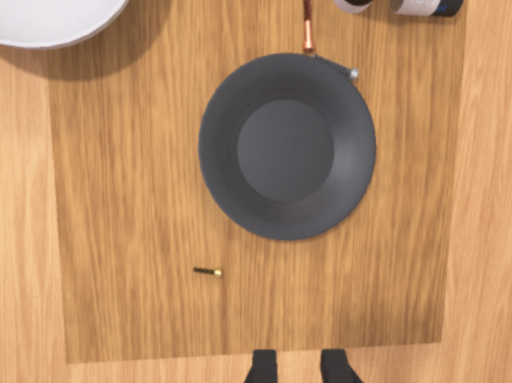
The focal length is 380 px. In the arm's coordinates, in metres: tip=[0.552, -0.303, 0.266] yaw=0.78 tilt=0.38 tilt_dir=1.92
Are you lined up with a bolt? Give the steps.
Bolt: at (210, 272)
Spot straight below the gripper: (225, 239)
Offset right in the image: about -0.017 m
Offset up in the image: about -0.031 m
Image right, in the arm's axes = (cos(yaw), sin(yaw)) = (cos(0.78), sin(0.78)) = (0.711, 0.703)
Image up, in the arm's axes = (-sin(yaw), cos(yaw)) = (-0.703, 0.711)
Move = offset right * image right + offset up * image up = -0.017 * (0.711, 0.703) + (-0.031) * (-0.703, 0.711) = (0.010, -0.034) m
Target = tip + move = (0.552, -0.303) + (0.010, -0.034) = (0.562, -0.337) m
Distance to move = sqrt(0.010^2 + (-0.034)^2) = 0.035 m
Lined up (within 0.02 m)? 0.035 >= 0.02, so no
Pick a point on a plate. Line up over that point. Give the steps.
Plate: at (287, 146)
Spot straight below the gripper: (225, 239)
Offset right in the image: about 0.065 m
Offset up in the image: about 0.093 m
Image right, in the arm's axes = (cos(yaw), sin(yaw)) = (cos(0.78), sin(0.78)) = (0.711, 0.703)
Image up, in the arm's axes = (-sin(yaw), cos(yaw)) = (-0.703, 0.711)
Move = offset right * image right + offset up * image up = 0.065 * (0.711, 0.703) + 0.093 * (-0.703, 0.711) = (-0.019, 0.112) m
Target = tip + move = (0.552, -0.303) + (-0.019, 0.112) = (0.533, -0.191) m
Distance to move = sqrt((-0.019)^2 + 0.112^2) = 0.114 m
Already lined up (within 0.02 m)? 0.114 >= 0.02, so no
